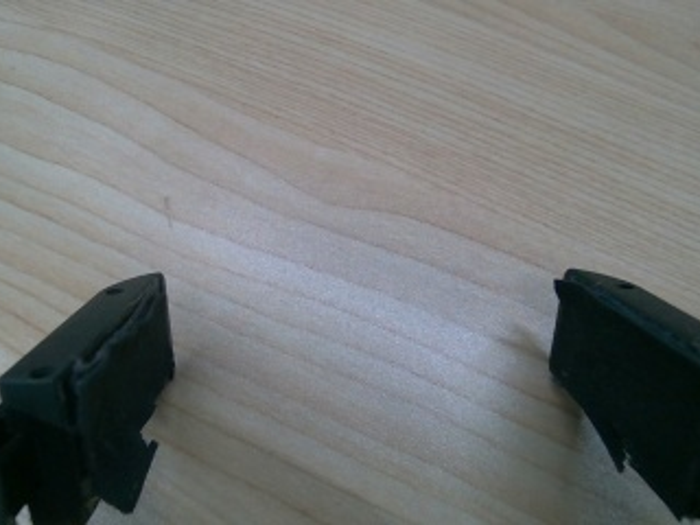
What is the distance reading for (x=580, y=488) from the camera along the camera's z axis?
9.7cm

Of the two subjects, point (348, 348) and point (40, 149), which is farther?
point (40, 149)

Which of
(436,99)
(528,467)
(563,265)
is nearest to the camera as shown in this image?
(528,467)

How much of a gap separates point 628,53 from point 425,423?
0.136 m

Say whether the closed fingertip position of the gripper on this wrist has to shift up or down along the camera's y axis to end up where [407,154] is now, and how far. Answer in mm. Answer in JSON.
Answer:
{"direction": "up", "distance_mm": 37}

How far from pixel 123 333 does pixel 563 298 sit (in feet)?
0.242

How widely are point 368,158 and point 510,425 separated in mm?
76

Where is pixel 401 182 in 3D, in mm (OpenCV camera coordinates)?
(14, -22, 129)

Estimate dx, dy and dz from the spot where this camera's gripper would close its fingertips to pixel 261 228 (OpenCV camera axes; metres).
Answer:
(-0.025, -0.015, 0.008)

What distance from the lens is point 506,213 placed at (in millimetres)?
126

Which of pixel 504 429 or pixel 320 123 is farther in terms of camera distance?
pixel 320 123

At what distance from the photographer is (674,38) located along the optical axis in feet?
0.527

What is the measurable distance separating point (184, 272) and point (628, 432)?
0.311 feet

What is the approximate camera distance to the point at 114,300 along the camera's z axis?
7.4 centimetres

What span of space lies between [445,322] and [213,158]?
7.6 centimetres

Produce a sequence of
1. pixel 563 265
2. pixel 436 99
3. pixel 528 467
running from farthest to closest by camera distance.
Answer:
pixel 436 99 → pixel 563 265 → pixel 528 467

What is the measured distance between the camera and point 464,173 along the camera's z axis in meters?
0.131

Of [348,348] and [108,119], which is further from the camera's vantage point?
[108,119]

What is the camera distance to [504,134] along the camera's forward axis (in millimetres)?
138

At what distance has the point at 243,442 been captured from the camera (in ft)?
0.320

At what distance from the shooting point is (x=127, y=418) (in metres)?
0.069

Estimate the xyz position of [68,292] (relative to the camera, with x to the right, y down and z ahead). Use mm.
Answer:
(-68, 7, 111)

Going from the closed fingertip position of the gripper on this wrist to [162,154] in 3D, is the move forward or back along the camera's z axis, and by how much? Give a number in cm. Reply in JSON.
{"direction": "forward", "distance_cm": 1.8}

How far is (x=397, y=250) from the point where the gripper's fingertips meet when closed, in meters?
0.015

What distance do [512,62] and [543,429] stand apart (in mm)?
111

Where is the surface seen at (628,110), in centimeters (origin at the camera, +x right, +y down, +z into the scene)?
(8.2, -4.5, 14.5)

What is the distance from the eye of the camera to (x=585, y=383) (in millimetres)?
83
